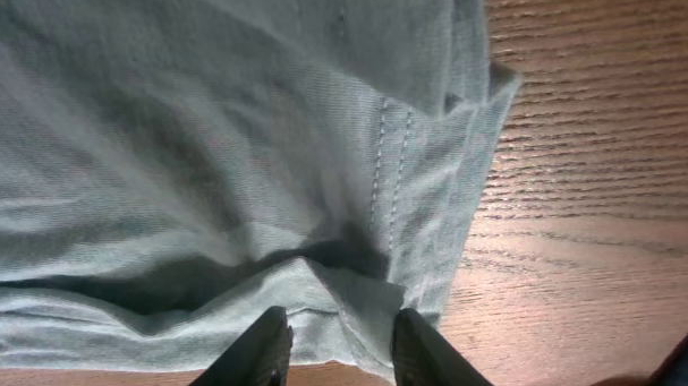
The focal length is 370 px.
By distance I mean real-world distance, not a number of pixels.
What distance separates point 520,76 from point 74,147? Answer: 103 mm
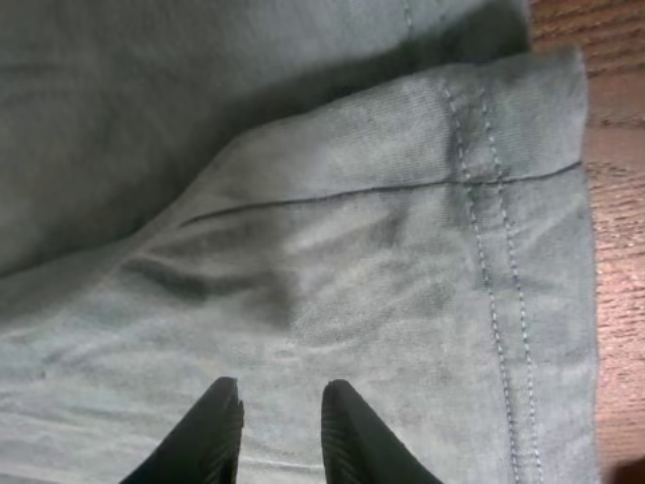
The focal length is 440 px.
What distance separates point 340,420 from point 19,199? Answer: 96 mm
